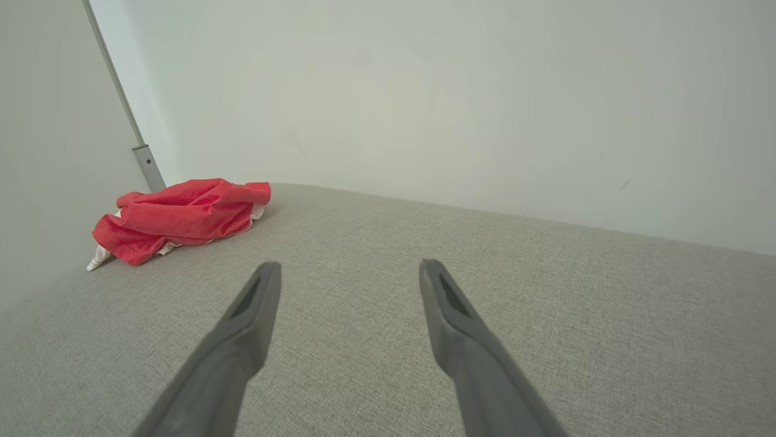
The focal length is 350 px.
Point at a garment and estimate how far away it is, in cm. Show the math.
Position in the image: (182, 218)
Edge pixels: (95, 241), (269, 186)
Span in the image = √((269 − 95)² + (241 − 186)²) = 182 px
Real span ≈ 20.7 cm
Depth = focal length × real span / span in the image = 350 × 20.7 / 182 = 39.8 cm
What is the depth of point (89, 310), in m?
0.34
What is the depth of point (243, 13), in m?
0.67
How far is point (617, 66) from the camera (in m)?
0.40
